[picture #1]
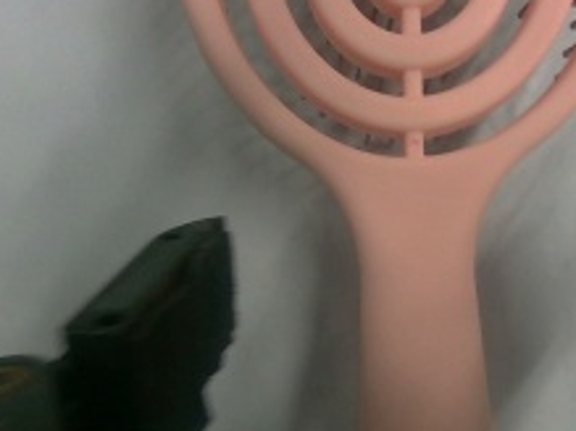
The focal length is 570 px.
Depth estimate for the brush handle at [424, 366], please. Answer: 8.4 centimetres
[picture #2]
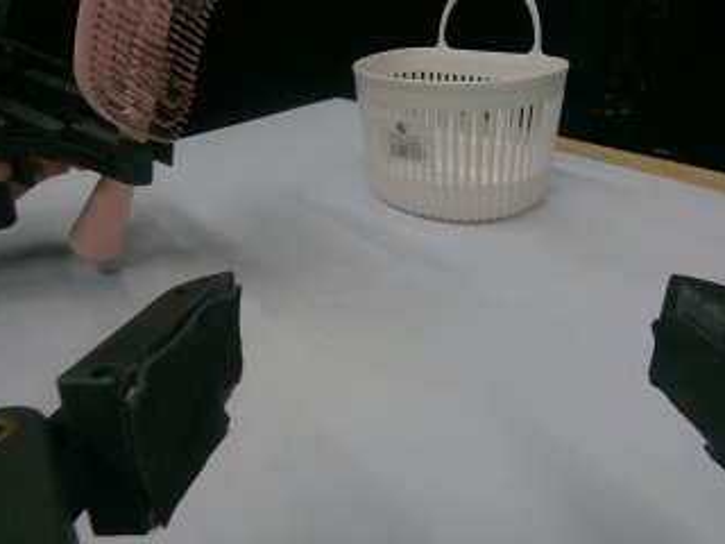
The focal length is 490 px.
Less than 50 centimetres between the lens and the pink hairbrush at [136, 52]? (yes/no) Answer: yes
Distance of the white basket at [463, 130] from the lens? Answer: 31.6 centimetres
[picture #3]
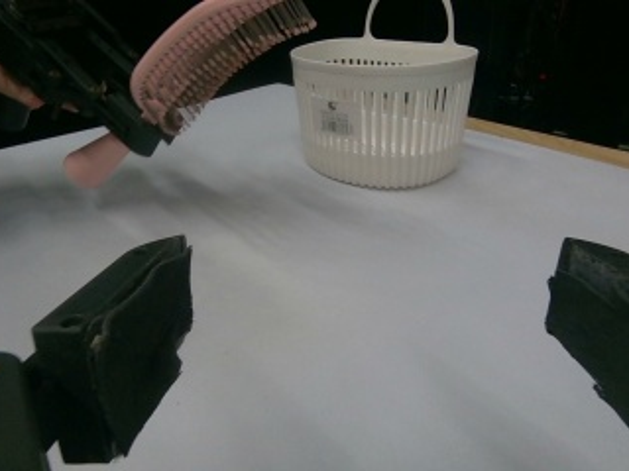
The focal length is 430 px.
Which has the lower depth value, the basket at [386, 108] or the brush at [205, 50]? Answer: the brush
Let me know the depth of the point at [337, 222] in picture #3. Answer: 32.1 centimetres
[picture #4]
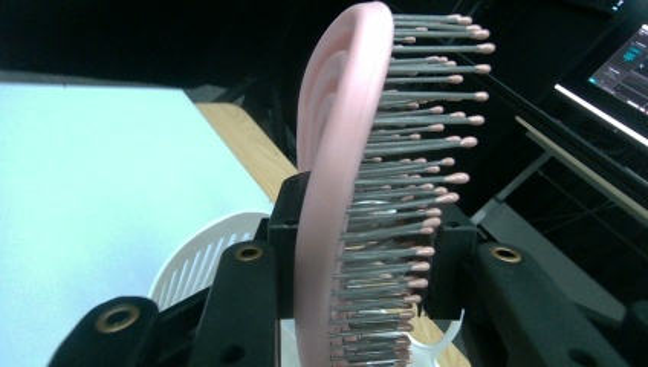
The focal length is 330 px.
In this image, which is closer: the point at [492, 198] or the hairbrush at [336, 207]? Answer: the hairbrush at [336, 207]
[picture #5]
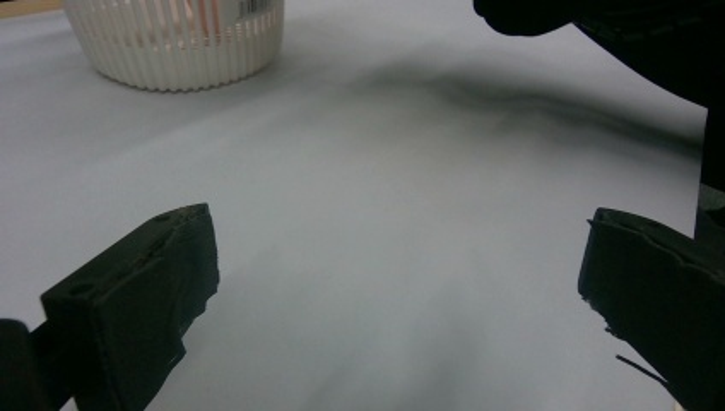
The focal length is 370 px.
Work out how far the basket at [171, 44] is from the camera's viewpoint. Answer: 23.2 centimetres
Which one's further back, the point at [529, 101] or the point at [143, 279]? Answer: the point at [529, 101]
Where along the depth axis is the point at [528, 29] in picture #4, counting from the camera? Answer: 138.1 centimetres
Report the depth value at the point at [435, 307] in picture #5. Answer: 16.6 centimetres
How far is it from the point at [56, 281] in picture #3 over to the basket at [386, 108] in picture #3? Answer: 25.7 centimetres
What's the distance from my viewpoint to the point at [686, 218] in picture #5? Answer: 23.5 centimetres
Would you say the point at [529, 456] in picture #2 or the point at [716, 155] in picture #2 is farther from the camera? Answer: the point at [716, 155] in picture #2
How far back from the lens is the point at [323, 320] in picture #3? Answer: 23.4 centimetres
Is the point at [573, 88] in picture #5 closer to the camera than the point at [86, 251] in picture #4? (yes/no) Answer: no
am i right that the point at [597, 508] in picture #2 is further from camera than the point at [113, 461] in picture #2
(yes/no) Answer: yes
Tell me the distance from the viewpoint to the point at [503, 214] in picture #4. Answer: 147.6 centimetres
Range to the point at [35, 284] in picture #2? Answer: 33.9 centimetres
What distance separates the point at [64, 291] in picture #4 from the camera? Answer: 20.3 centimetres
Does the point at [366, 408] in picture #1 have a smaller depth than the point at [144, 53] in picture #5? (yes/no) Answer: yes
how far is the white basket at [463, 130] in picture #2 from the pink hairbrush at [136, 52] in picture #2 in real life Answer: 18.9 centimetres
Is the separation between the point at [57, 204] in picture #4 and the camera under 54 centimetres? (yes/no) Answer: yes
